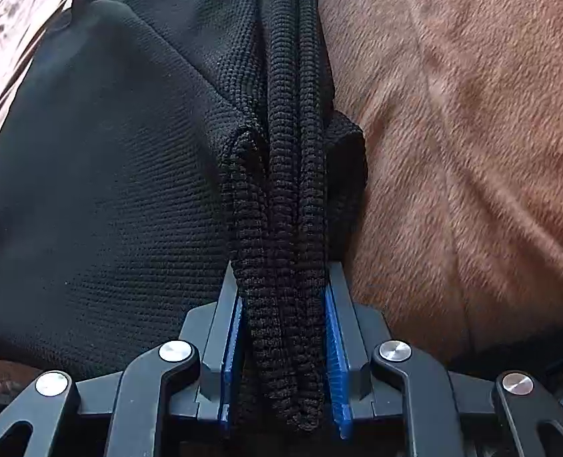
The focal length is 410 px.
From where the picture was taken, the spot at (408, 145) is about 0.13 m away.
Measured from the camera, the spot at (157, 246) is 0.15 m away.
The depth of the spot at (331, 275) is 0.11 m.
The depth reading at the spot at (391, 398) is 0.08 m.
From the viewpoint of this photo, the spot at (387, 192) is 0.13 m away.
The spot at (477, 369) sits 0.11 m from the camera.
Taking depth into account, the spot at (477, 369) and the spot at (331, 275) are 0.05 m apart.
